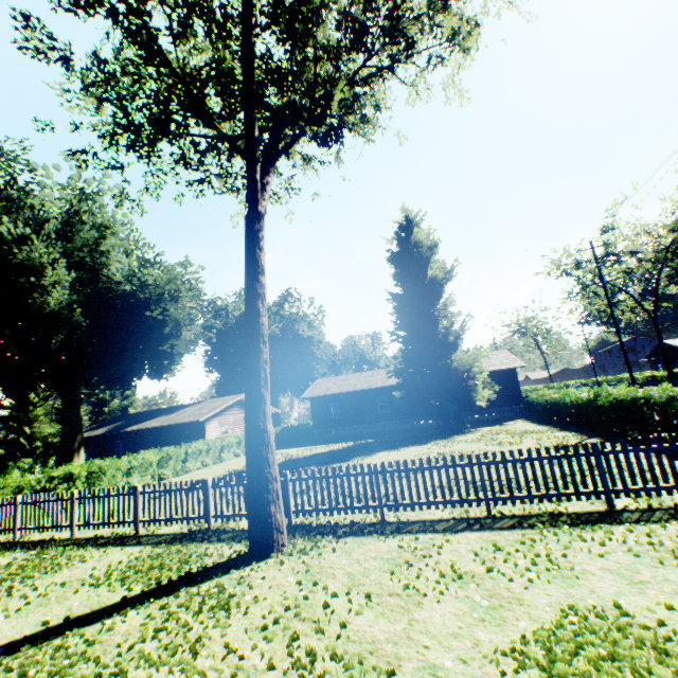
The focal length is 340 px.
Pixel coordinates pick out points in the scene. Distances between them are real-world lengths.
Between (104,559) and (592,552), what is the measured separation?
10528 millimetres

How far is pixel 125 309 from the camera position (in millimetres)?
26781

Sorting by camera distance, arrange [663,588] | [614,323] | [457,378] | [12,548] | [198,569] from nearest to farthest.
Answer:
[663,588] < [198,569] < [12,548] < [614,323] < [457,378]

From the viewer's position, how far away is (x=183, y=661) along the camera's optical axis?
4258 mm

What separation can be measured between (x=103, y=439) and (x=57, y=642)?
130ft

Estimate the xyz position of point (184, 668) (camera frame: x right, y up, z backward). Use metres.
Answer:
(-1.84, -3.94, -4.04)

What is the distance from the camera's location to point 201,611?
5359 millimetres

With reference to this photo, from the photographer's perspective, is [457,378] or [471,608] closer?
[471,608]

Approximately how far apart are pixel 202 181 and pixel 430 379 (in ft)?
68.1

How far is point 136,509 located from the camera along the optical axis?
1036 cm

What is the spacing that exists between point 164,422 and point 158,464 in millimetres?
13412

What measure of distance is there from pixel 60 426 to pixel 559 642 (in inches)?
2192

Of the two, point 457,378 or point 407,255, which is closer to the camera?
point 457,378

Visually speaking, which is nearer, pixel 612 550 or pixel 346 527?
pixel 612 550

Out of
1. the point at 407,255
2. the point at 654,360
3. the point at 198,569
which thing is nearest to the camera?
the point at 198,569

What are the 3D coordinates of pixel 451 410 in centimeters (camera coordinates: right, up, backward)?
(842, -534, -2531)

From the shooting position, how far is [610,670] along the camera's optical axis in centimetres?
326

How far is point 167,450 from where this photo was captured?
68.7 feet

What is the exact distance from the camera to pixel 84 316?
28.4m

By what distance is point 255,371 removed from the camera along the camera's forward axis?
8.12 m

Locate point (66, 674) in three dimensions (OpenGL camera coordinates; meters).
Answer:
(-3.47, -4.27, -4.31)

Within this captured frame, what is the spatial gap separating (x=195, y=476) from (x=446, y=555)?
18824 millimetres

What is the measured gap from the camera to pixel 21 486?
1354 cm
